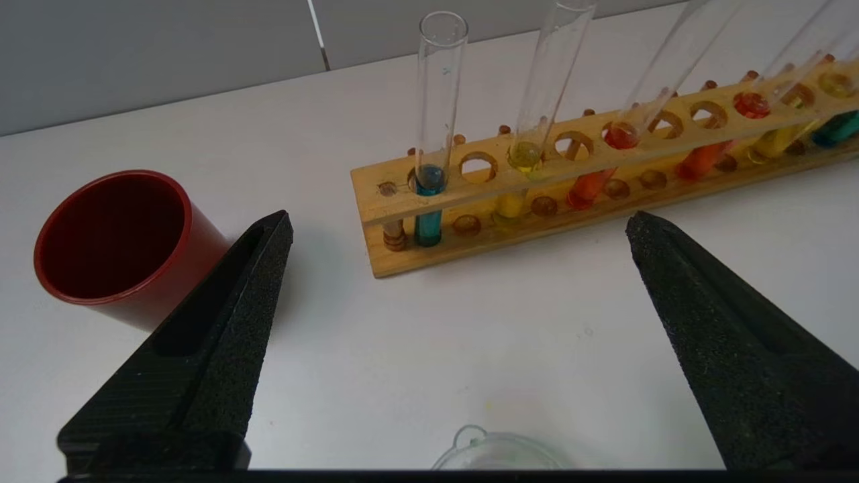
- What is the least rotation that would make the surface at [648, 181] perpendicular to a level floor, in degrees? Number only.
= 87
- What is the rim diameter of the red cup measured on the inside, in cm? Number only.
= 7.6
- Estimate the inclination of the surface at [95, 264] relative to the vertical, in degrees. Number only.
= 4
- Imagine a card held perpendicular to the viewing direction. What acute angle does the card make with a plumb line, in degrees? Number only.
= 63
